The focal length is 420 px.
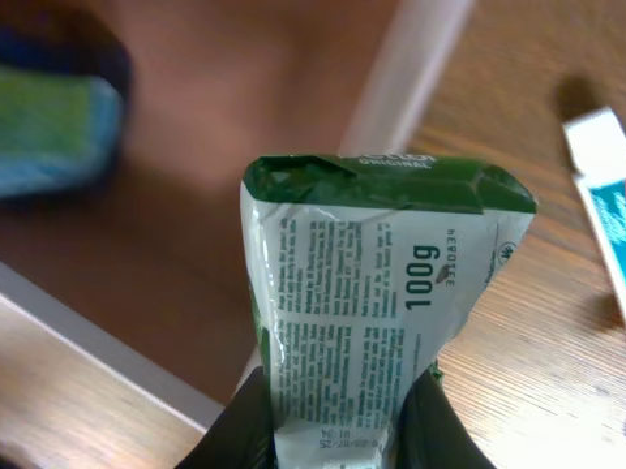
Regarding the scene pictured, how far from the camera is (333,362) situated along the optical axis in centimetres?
6.7

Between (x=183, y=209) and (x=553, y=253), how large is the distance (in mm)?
184

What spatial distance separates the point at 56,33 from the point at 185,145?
0.09 metres

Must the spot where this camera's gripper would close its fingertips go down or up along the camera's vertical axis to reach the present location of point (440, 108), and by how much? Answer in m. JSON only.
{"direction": "up", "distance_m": 0.089}

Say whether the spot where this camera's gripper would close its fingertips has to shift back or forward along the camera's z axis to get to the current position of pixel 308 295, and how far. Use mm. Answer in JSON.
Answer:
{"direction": "back", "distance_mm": 30}

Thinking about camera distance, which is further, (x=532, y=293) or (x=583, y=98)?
(x=532, y=293)

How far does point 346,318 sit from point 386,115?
0.466ft

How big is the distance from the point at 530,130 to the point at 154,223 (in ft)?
0.64

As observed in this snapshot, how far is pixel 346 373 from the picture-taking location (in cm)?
6.7

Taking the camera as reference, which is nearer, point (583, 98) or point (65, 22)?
point (583, 98)

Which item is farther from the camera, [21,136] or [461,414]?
[461,414]

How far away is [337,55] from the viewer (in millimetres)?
190

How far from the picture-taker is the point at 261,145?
211 mm

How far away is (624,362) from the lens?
7.01 inches

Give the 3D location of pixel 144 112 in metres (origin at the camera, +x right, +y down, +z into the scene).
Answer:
(-0.092, -0.067, 0.230)

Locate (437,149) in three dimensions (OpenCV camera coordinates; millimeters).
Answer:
(55, -38, 186)

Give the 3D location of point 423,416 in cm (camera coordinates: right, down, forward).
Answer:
(1.7, 2.8, 6.4)

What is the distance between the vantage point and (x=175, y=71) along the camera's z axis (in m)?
0.22

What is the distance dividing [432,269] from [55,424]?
35.5 cm

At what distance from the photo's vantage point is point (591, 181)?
152mm

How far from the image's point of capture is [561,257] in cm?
17.8

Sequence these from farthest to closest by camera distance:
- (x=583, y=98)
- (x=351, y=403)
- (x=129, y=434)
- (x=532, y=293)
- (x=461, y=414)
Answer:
1. (x=129, y=434)
2. (x=461, y=414)
3. (x=532, y=293)
4. (x=583, y=98)
5. (x=351, y=403)

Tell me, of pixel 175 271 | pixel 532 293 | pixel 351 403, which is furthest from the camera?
pixel 175 271

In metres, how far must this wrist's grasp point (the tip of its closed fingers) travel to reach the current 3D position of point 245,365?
0.09

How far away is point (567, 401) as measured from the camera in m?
0.19

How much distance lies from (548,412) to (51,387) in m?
0.32

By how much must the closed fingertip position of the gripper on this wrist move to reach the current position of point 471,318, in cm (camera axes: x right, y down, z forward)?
(7.3, 0.5, 10.1)
